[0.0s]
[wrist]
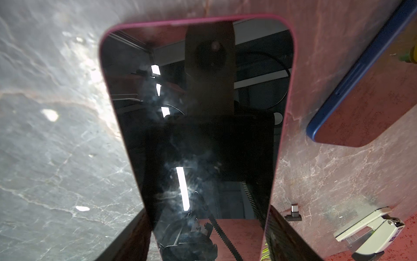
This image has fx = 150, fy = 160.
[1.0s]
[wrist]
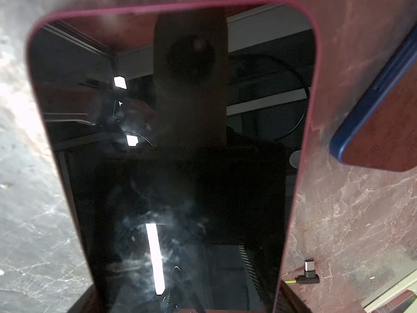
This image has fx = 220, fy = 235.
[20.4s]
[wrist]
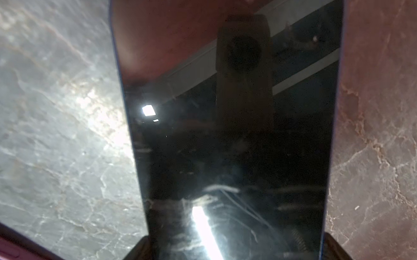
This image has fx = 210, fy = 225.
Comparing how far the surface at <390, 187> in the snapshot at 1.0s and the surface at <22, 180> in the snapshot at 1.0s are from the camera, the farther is the surface at <390, 187> in the snapshot at 1.0s.
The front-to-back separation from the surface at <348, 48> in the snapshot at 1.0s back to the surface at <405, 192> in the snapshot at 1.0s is 0.09 m.
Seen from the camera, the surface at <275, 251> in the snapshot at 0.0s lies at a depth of 0.08 m.
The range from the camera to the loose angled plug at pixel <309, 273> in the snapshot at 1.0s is 0.20 m.
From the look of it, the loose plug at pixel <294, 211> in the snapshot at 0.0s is 0.19 m from the camera.
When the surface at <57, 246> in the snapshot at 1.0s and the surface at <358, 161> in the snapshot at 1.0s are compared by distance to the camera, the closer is the surface at <57, 246> in the snapshot at 1.0s.
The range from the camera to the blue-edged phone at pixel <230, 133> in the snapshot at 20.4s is 0.07 m.
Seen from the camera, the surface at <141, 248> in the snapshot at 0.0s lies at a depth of 0.08 m.
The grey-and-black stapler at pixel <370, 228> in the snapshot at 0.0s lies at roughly 0.32 m from the camera.
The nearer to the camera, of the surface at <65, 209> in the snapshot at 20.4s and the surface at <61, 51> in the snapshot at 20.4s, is the surface at <61, 51> in the snapshot at 20.4s.
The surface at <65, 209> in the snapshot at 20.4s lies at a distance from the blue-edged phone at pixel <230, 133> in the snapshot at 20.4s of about 0.09 m.
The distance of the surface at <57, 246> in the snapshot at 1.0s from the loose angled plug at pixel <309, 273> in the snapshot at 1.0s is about 0.20 m.
